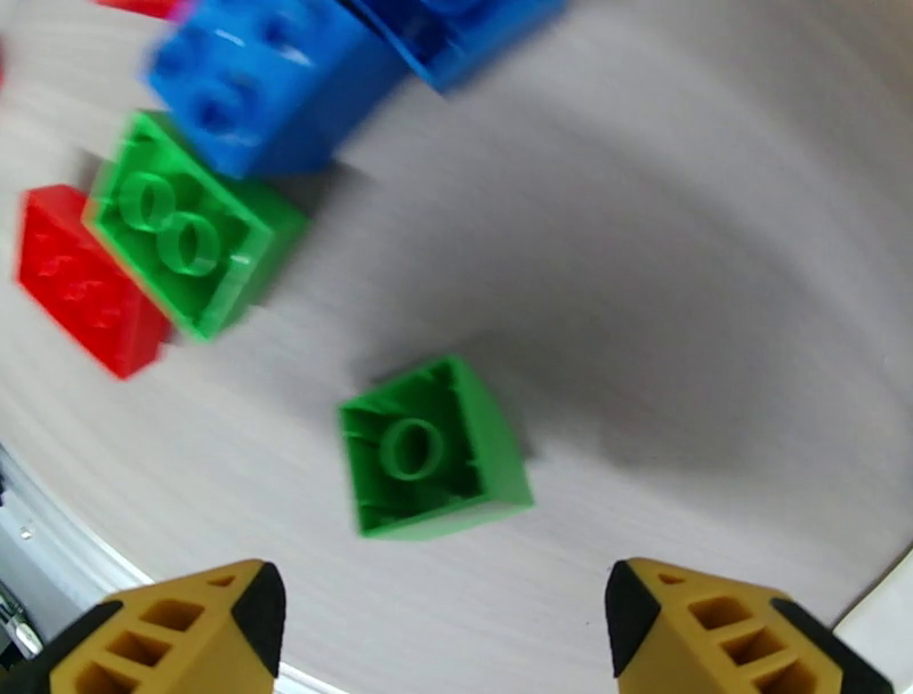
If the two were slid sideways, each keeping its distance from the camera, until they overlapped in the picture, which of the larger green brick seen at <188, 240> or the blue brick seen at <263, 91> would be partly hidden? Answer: The larger green brick.
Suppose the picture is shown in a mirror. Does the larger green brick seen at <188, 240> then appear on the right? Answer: Yes.
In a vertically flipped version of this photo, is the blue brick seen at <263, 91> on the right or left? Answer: Left.
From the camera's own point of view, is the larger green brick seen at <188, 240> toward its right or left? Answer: Left.
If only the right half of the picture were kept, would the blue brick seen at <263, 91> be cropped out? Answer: Yes.
